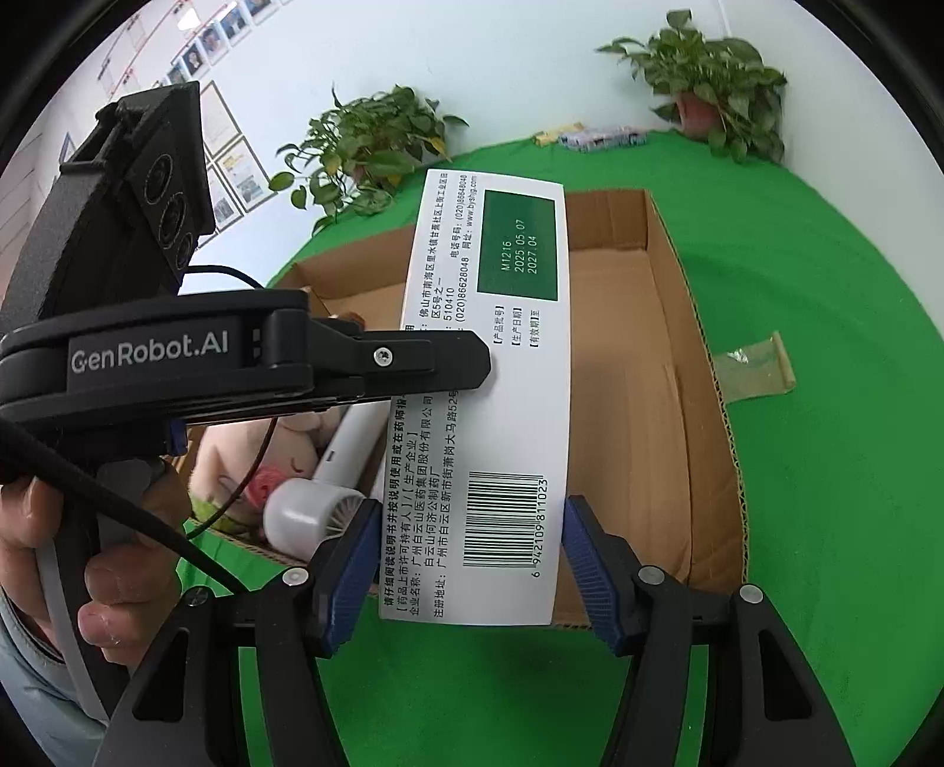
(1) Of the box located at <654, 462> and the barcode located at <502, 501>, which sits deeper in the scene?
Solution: Seen from the camera, of the box located at <654, 462> and the barcode located at <502, 501> the further one is the box.
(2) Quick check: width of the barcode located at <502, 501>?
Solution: To fit around the barcode located at <502, 501>, the fingers should spread 2.2 cm.
